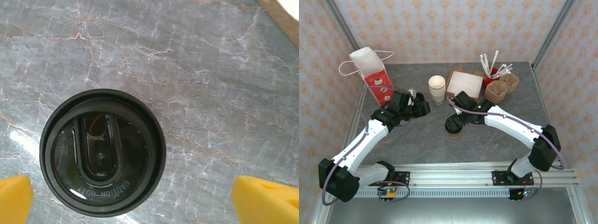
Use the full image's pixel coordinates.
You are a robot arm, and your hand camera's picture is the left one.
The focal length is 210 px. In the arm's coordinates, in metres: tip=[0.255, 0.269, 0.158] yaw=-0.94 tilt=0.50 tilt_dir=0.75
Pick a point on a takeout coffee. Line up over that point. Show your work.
Takeout coffee: at (101, 152)
Spot straight below the gripper: (135, 164)
Error right in the picture ≈ -0.022 m
Error up in the picture ≈ 0.007 m
Picture right, in the arm's axes = (cos(yaw), sin(yaw)) = (cos(-0.94), sin(-0.94)) = (0.590, -0.808)
Picture up, in the arm's axes = (-sin(yaw), cos(yaw)) = (0.808, 0.590)
Move = error right * picture right + error up * picture up = -0.022 * (0.590, -0.808) + 0.007 * (0.808, 0.590) = (-0.007, 0.022) m
New position = tip + move = (0.255, 0.269) + (-0.007, 0.022) = (0.248, 0.291) m
Distance to move = sqrt((-0.007)^2 + 0.022^2) = 0.023 m
Lined up to begin with (within 0.02 m)? 0.023 >= 0.02, so no
